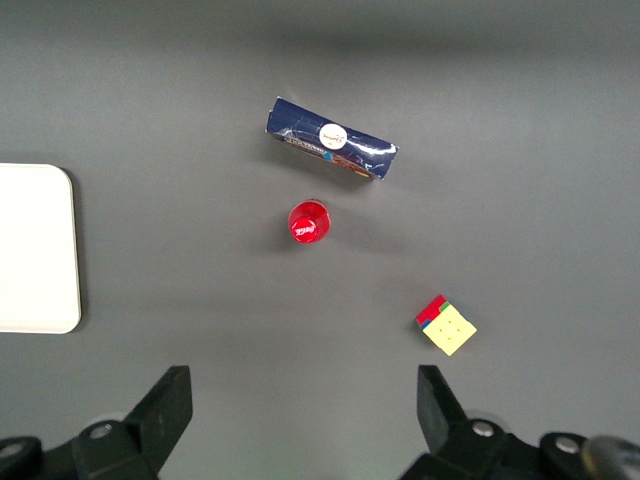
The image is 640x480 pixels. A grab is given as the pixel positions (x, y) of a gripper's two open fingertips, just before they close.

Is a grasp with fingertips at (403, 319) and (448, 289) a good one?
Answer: No

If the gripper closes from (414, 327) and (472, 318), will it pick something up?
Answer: Yes

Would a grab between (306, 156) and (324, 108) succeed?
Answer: Yes

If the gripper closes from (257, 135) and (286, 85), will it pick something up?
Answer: No

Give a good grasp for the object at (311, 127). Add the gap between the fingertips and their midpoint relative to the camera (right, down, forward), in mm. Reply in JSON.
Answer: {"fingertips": [[323, 161], [340, 118]], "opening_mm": 56, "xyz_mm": [9, -125, 478]}

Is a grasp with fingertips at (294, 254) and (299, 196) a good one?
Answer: Yes

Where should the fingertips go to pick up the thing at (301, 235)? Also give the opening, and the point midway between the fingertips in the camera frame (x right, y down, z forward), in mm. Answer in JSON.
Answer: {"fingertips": [[299, 254], [312, 198]], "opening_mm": 66, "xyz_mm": [-21, -15, 434]}

